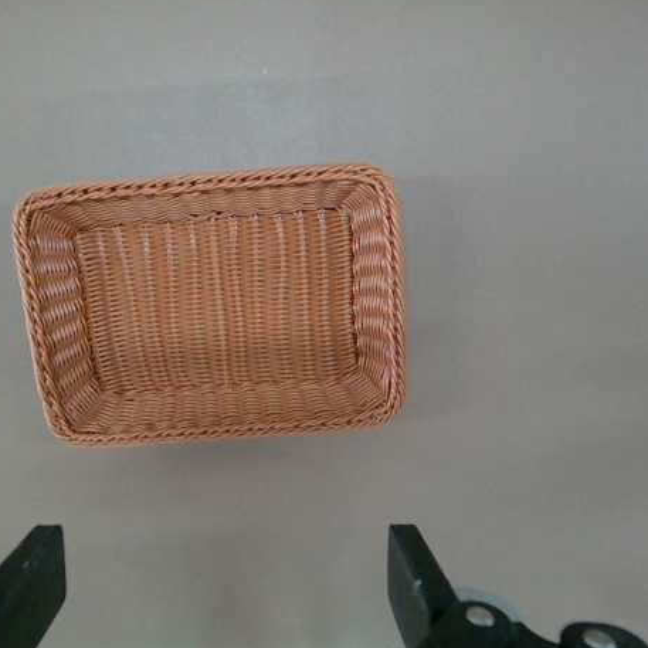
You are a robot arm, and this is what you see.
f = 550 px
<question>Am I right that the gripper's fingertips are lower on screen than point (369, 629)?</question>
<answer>no</answer>
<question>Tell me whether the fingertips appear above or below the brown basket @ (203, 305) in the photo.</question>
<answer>below</answer>
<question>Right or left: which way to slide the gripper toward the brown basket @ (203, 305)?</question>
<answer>left</answer>
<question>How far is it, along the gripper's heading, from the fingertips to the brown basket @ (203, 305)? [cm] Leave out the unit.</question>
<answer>39.0</answer>
